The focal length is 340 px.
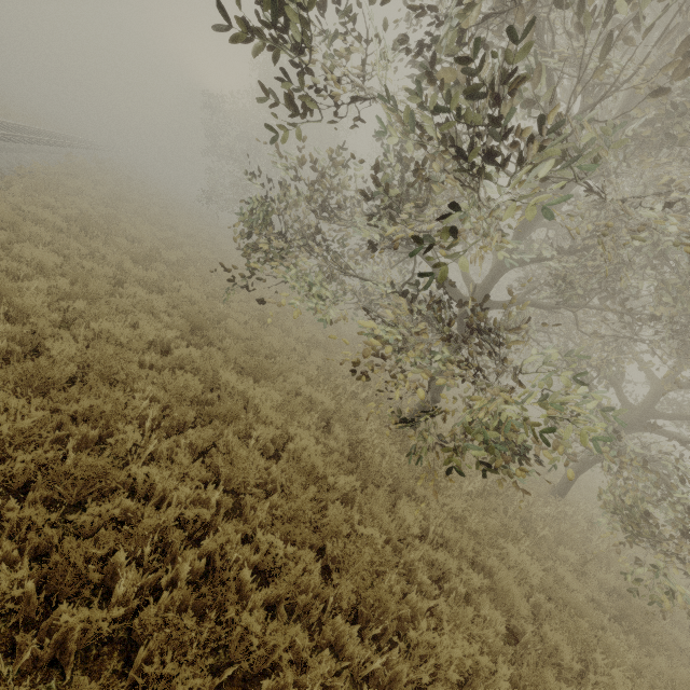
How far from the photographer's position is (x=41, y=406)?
4492mm

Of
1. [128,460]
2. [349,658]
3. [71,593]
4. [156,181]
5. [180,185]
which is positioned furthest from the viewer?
[180,185]

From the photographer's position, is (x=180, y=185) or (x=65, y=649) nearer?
(x=65, y=649)

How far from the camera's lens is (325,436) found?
295 inches

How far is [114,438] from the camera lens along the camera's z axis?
4738 mm

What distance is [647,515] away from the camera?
6715 millimetres

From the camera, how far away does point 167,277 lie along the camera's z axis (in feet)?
35.3

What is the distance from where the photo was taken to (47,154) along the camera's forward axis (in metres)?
19.4

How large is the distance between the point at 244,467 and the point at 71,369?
277cm

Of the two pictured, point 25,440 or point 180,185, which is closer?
point 25,440

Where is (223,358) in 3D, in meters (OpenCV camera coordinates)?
(-2.78, 0.31, 7.90)

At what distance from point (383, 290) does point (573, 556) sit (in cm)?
728

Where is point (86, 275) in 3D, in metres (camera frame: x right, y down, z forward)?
(-5.88, -1.58, 7.85)

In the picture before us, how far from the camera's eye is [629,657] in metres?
5.65

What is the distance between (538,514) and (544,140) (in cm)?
990

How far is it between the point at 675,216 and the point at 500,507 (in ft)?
24.1

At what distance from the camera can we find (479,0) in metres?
3.57

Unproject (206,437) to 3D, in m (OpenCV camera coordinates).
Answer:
(-2.16, 1.44, 5.39)

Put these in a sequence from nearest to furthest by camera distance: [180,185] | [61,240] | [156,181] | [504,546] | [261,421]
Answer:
1. [261,421]
2. [504,546]
3. [61,240]
4. [156,181]
5. [180,185]

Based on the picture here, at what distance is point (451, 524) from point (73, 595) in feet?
19.8

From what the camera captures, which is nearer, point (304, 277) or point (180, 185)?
point (304, 277)

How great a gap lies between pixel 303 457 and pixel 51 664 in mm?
3603

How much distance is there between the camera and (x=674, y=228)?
3.76 metres
